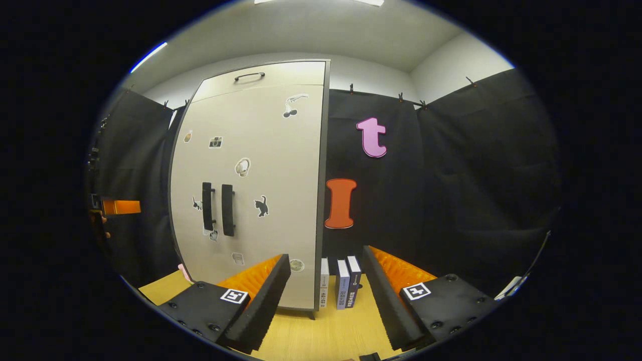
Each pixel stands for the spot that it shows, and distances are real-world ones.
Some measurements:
range pixel (248, 74) to pixel (355, 66)	1613 mm.
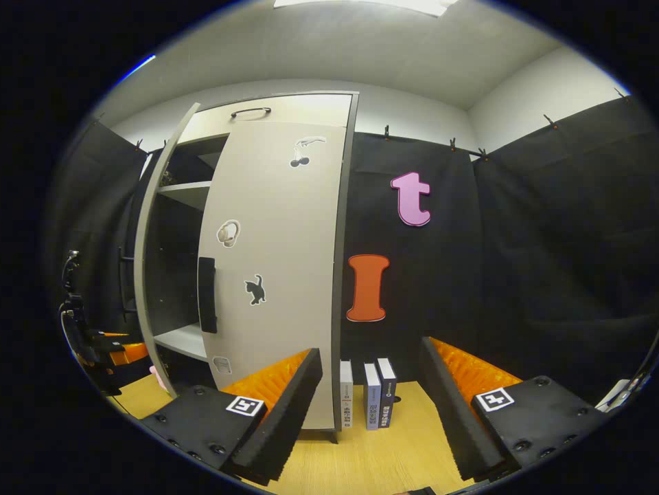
range pixel (530, 223) to pixel (222, 366)	1231 mm.
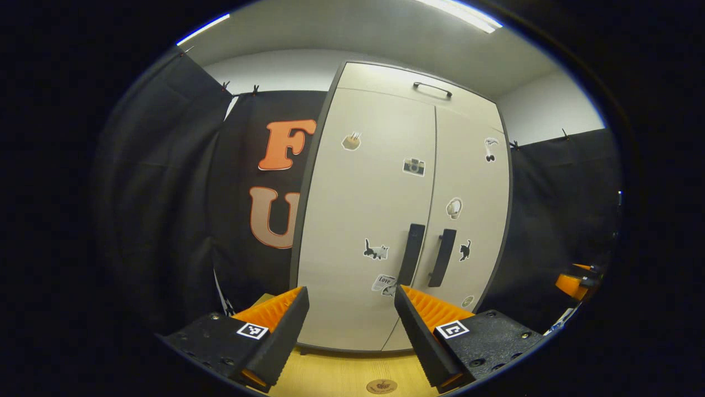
range pixel (261, 203) to the pale cabinet at pixel (360, 222)	605 mm.
